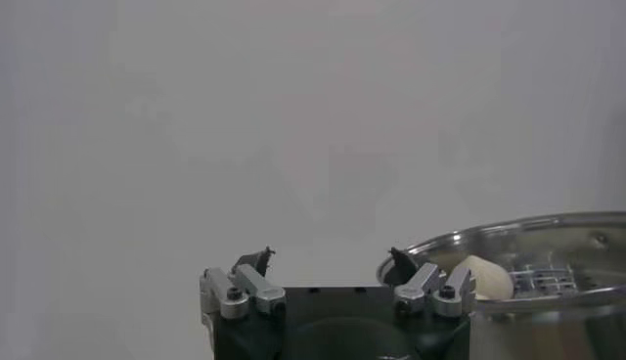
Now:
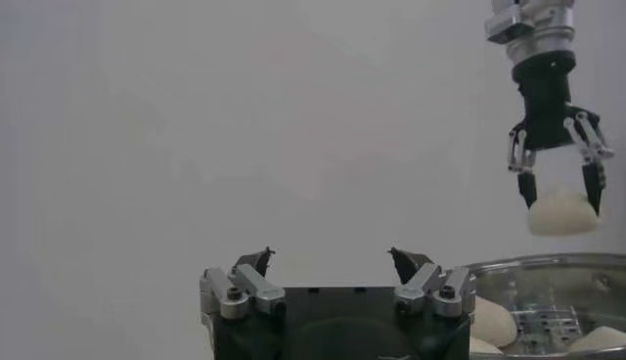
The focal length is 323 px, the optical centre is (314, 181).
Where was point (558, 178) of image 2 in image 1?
[560, 146]
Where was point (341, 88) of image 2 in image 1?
[341, 55]
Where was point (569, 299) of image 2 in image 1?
[566, 258]
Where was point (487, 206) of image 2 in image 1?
[488, 174]
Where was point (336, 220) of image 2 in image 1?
[337, 189]
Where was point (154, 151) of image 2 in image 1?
[152, 121]
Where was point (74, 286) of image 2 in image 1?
[81, 255]
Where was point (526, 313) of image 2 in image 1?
[524, 273]
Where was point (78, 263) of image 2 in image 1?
[83, 233]
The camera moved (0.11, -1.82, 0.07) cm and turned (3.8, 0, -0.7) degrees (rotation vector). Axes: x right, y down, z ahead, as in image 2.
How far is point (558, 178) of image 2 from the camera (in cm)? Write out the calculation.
In image 1: (560, 146)
Lens distortion: small
Without the rotation = (560, 146) rotated by (-3.8, 0, 0.7) degrees = (559, 171)
Shift in y = 171 − 178 = -7 px, too small to triangulate
Depth ≈ 73.5 cm
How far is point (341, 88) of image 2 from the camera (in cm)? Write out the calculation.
In image 1: (341, 55)
Lens distortion: small
Without the rotation = (341, 55) rotated by (-3.8, 0, 0.7) degrees = (342, 79)
Shift in y = 79 − 88 = -9 px, too small to triangulate
Depth ≈ 65.6 cm
